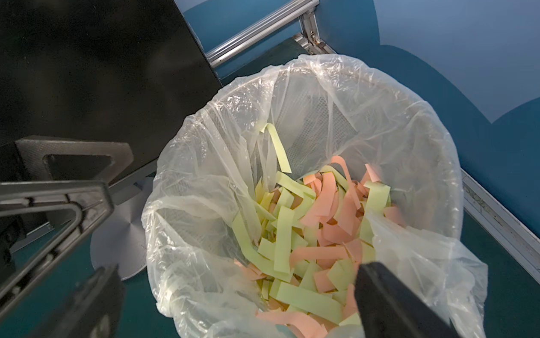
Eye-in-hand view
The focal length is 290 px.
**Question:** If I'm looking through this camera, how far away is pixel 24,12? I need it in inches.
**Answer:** 9.2 in.

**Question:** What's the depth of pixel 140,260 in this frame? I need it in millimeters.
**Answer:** 549 mm.

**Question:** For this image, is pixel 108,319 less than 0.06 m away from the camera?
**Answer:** No.

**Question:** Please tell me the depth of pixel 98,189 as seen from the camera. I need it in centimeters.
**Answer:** 13.7 cm.

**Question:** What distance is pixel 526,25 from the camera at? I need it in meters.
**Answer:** 0.280 m.

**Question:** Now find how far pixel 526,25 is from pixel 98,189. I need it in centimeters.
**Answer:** 37.4 cm.

